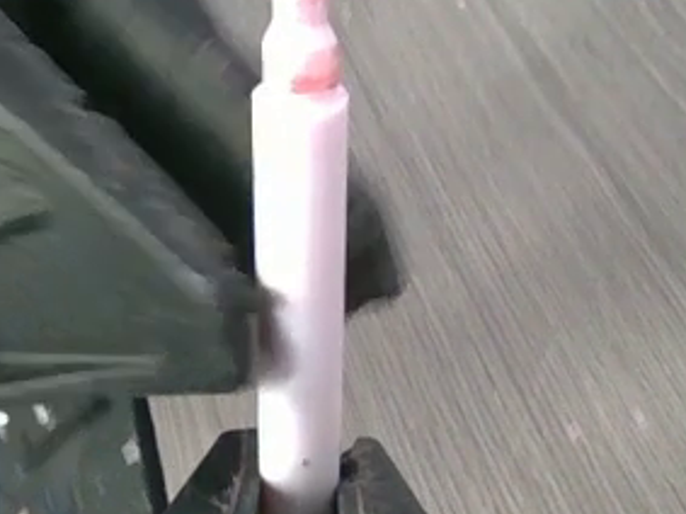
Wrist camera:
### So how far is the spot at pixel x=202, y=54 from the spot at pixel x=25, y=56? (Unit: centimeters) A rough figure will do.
2

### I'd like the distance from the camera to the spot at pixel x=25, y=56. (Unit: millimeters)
127

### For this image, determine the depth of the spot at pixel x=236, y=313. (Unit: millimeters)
104

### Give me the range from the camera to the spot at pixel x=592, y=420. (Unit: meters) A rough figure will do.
0.33

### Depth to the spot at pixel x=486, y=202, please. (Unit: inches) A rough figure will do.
16

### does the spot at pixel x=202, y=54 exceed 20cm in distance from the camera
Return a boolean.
false

